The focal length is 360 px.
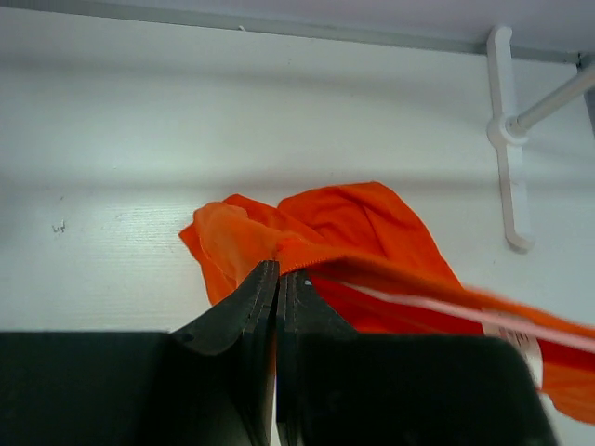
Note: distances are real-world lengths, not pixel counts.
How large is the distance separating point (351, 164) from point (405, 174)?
0.083m

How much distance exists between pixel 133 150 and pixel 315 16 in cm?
33.8

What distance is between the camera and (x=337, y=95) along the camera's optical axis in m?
0.529

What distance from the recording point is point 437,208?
52.2 cm

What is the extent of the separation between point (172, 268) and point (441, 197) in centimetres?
38.3

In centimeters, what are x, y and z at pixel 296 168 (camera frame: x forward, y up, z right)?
(49.0, 8.1, 0.3)

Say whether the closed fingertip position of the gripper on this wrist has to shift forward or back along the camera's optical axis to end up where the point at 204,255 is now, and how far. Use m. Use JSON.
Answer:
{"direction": "forward", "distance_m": 0.280}

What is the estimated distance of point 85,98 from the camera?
45.1 cm

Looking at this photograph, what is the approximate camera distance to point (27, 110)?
0.433 metres

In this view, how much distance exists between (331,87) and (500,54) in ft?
0.978

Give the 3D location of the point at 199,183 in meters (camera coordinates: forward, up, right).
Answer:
(0.458, 0.057, -0.119)

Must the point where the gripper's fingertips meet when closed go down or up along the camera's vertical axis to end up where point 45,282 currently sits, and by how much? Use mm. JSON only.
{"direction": "down", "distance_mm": 42}

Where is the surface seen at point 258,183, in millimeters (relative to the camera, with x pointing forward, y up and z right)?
(475, 59, -45)

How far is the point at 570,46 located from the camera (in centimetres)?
65.7

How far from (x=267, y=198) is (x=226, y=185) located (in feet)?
0.179

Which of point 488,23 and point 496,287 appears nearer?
point 496,287

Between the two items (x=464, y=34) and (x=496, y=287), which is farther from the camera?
(x=464, y=34)

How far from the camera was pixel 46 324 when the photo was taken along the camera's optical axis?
0.390 meters

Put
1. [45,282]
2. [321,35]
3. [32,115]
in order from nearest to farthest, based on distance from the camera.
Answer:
[45,282]
[32,115]
[321,35]

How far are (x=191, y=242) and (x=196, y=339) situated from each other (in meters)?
0.377

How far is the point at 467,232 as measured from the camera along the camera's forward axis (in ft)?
1.719

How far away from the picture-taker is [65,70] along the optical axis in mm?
454

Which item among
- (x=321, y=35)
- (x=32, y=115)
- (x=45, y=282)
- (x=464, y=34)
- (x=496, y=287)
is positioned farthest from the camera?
(x=464, y=34)

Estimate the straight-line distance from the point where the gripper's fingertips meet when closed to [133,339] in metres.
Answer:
0.117

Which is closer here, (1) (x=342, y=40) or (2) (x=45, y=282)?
(2) (x=45, y=282)

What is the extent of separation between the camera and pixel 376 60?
558 mm

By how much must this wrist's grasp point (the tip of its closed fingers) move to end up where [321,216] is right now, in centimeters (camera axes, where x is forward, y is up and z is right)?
(31.6, 3.3, 4.1)
